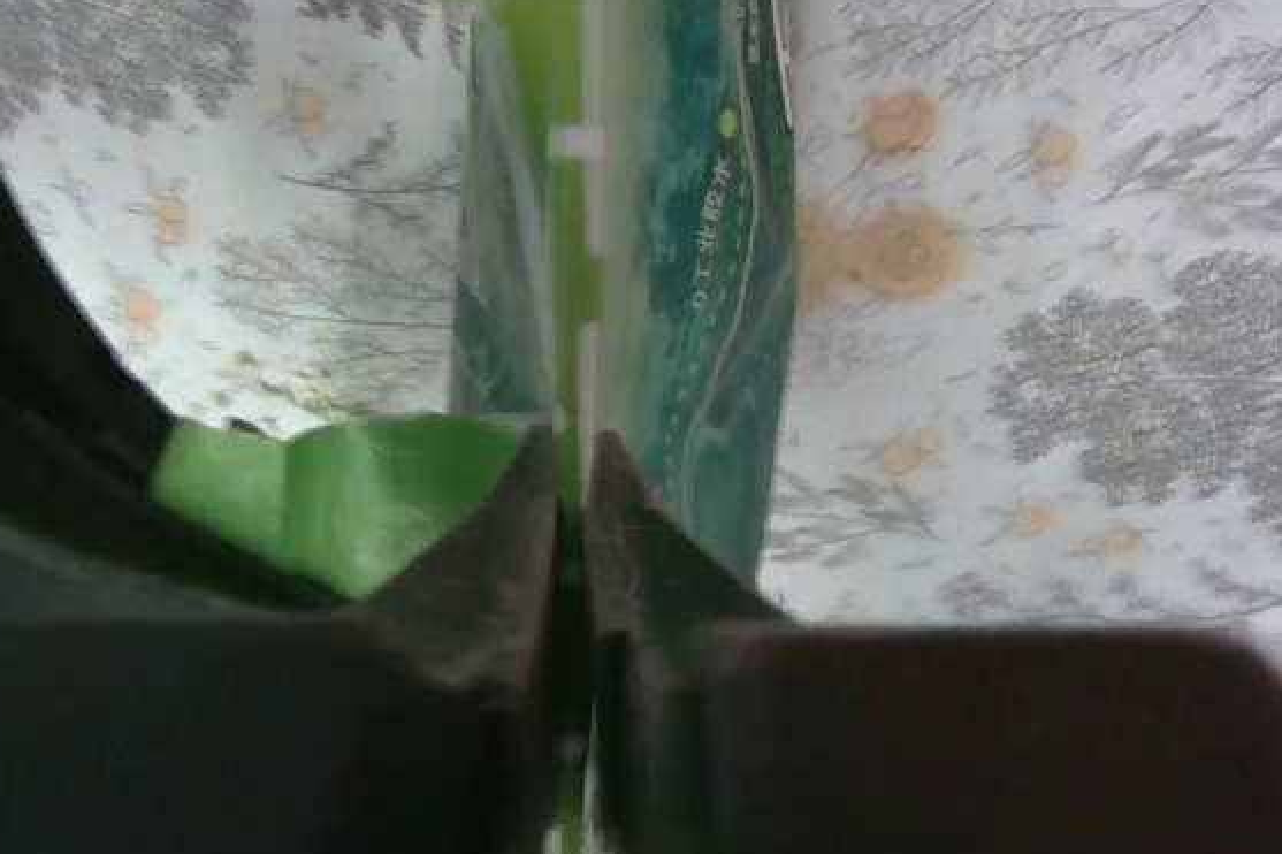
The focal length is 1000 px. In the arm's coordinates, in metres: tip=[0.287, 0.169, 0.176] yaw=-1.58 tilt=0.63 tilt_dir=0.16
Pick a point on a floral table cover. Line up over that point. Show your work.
Floral table cover: at (1163, 399)
Spot straight below the gripper: (650, 250)
Gap right in the picture ≈ 0.159 m
Gap up in the picture ≈ -0.045 m
Picture right, in the arm's axes = (cos(yaw), sin(yaw)) = (cos(-1.58), sin(-1.58)) = (-0.009, -1.000)
Picture up, in the arm's axes = (-sin(yaw), cos(yaw)) = (1.000, -0.009)
Move = gap right * picture right + gap up * picture up = 0.159 * (-0.009, -1.000) + (-0.045) * (1.000, -0.009) = (-0.046, -0.159) m
New position = tip + move = (0.287, 0.169) + (-0.046, -0.159) = (0.241, 0.010) m
Length of the move = sqrt((-0.046)^2 + (-0.159)^2) = 0.166 m
Lined up before the move (within 0.02 m)? 0.166 >= 0.02, so no
